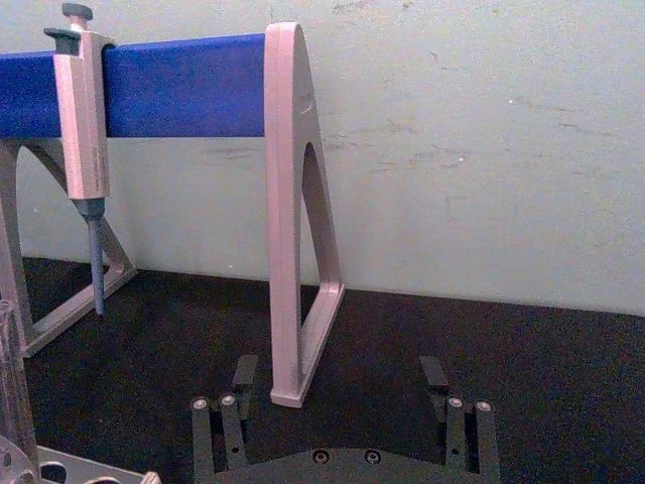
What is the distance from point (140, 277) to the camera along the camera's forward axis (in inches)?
20.44

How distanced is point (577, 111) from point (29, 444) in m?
0.437

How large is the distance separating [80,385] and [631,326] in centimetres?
52.1

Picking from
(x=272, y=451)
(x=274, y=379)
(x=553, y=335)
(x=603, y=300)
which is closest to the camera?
(x=272, y=451)

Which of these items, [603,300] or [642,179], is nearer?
[642,179]

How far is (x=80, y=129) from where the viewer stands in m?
0.286

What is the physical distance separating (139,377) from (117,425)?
4.9 centimetres

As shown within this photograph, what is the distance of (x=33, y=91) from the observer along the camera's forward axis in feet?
1.064

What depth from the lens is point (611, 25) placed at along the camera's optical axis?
1.003 ft

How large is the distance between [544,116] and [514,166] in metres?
0.049

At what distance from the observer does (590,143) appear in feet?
1.131

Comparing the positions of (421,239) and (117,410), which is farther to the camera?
(421,239)

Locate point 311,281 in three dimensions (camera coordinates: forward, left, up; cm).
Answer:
(46.8, 1.0, -4.7)

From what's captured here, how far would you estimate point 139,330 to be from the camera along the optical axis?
16.56 inches

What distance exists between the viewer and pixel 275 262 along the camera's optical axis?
291mm

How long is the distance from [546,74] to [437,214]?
0.503 feet

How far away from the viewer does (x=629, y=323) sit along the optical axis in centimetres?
38.6

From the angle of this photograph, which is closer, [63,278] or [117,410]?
[117,410]

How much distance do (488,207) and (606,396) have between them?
186mm

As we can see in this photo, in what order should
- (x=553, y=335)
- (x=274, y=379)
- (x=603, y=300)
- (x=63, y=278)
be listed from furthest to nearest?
(x=63, y=278)
(x=603, y=300)
(x=553, y=335)
(x=274, y=379)

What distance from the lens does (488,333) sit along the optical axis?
15.07 inches

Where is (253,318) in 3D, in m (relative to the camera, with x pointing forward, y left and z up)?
(0.428, 0.072, -0.082)

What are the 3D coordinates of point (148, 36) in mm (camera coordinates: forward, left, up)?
(396, 173, 207)
